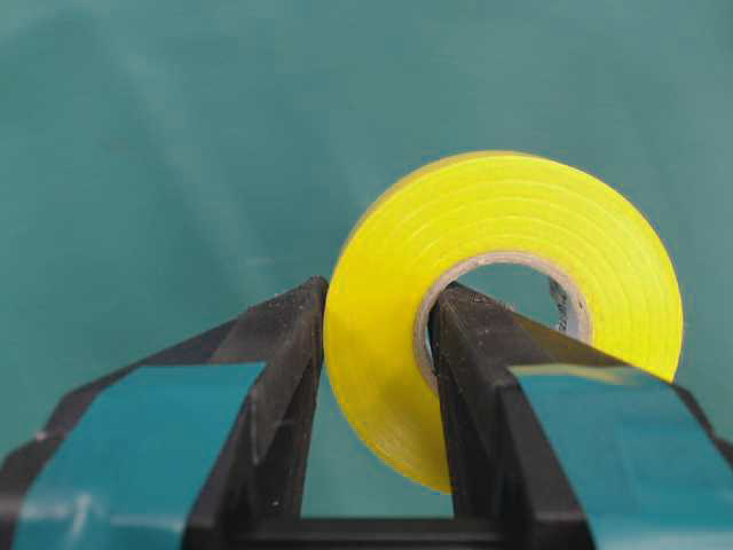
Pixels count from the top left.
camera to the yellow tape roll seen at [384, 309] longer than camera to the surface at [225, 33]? No.
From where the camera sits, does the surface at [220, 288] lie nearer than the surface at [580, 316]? No.
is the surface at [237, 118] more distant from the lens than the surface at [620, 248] Yes.
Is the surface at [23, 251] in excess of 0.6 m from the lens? No.
